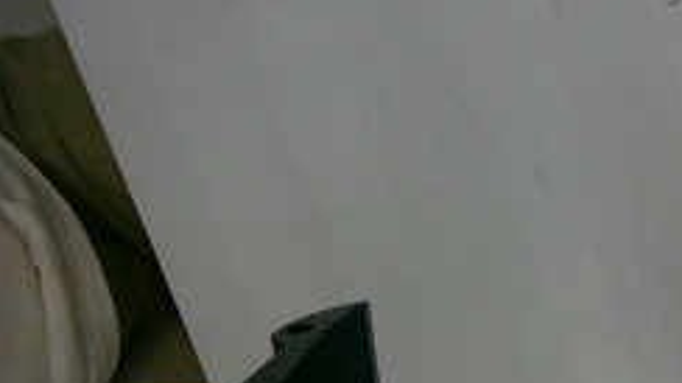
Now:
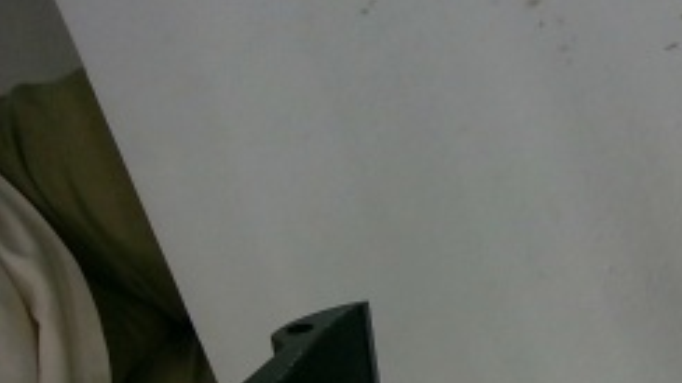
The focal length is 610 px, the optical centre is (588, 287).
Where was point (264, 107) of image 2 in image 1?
[241, 61]
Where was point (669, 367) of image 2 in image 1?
[660, 349]
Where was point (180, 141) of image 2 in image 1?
[155, 96]
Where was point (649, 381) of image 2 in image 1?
[638, 363]
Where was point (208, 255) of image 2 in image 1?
[184, 217]
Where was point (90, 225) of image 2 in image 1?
[84, 183]
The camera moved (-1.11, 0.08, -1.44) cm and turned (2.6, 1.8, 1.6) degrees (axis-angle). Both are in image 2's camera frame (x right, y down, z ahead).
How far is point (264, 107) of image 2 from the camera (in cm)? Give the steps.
In image 1: (241, 61)
Lens distortion: small
Without the rotation = (241, 61) rotated by (-2.6, -1.8, -1.6) degrees = (215, 98)
Parallax in x = 215 - 264 = -49 px
Pixels from centre = 215 - 588 = -373 px
Depth = (focal length * move right - pixels from centre * move ahead) / parallax = (610 * (-1.11) - (-373) * (-1.44)) / (-49) = (-677.1 - 537.12) / (-49) = -1214.22 / (-49) = 24.8 cm
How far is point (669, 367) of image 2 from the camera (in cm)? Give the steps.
In image 1: (660, 349)
Lens distortion: small
Without the rotation = (660, 349) rotated by (-2.6, -1.8, -1.6) degrees = (643, 375)
Parallax in x = 643 - 669 = -26 px
Pixels from centre = 643 - 588 = 55 px
Depth = (focal length * move right - pixels from centre * move ahead) / parallax = (610 * (-1.11) - 55 * (-1.44)) / (-26) = (-677.1 - (-79.2)) / (-26) = -597.9 / (-26) = 23.0 cm
